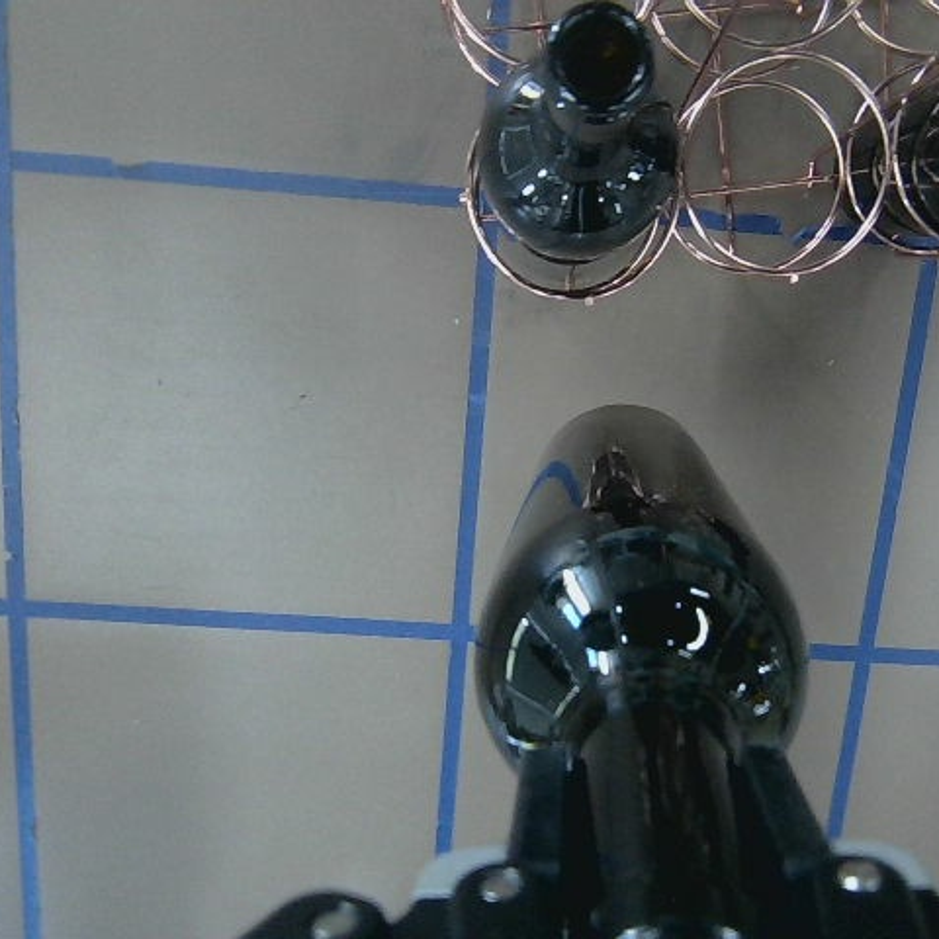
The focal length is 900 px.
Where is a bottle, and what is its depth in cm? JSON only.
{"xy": [578, 135], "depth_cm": 24.6}
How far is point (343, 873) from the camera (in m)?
0.54
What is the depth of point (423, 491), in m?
0.50
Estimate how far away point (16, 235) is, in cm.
45.7
